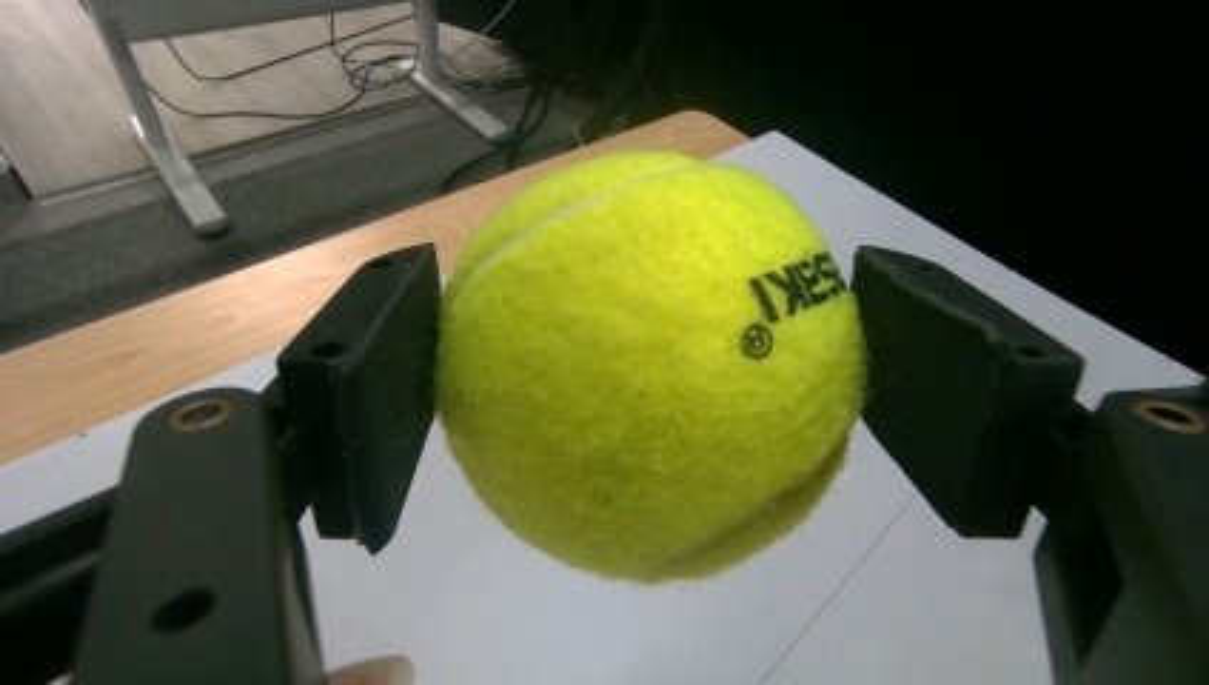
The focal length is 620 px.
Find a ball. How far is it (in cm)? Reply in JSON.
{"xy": [648, 366], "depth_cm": 8.3}
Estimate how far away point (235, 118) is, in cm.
165.3
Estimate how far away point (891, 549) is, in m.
0.33
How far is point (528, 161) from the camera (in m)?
1.70
